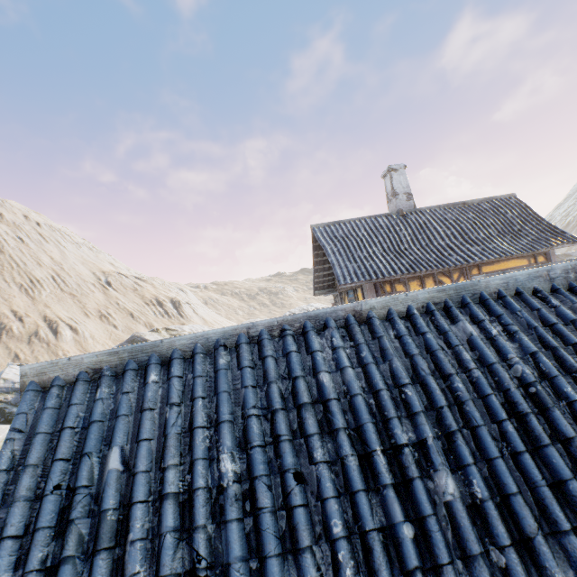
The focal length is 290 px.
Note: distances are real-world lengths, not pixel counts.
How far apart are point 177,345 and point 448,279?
11423 mm

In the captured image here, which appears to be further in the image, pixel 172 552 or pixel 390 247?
pixel 390 247

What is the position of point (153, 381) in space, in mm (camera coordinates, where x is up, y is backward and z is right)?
(-725, -2240, -1047)

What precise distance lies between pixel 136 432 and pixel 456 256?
1219 centimetres

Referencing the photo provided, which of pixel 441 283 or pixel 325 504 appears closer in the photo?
pixel 325 504

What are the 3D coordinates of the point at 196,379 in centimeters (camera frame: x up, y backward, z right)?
(-70, -223, -71)

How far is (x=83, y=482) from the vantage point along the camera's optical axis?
1799mm

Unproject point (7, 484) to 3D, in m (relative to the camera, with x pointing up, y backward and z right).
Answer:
(-1.26, -1.85, -1.80)

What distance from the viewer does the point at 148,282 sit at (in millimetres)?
73750

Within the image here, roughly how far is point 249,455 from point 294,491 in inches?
13.9

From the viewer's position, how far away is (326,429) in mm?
2002

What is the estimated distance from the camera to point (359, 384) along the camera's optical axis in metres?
2.19

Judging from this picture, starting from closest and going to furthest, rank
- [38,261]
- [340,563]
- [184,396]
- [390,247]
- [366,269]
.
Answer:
[340,563] → [184,396] → [366,269] → [390,247] → [38,261]

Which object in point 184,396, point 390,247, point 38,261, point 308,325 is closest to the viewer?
point 184,396

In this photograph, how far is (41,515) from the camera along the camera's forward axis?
169cm

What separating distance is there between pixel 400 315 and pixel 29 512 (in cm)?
294

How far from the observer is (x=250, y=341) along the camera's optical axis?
2.47 metres

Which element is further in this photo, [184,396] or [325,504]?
[184,396]

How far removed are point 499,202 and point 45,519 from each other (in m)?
17.5

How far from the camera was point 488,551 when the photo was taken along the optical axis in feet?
5.22

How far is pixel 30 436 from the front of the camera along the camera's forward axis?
6.72ft

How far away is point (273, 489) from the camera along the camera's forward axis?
1783 millimetres

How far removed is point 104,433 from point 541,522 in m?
2.81
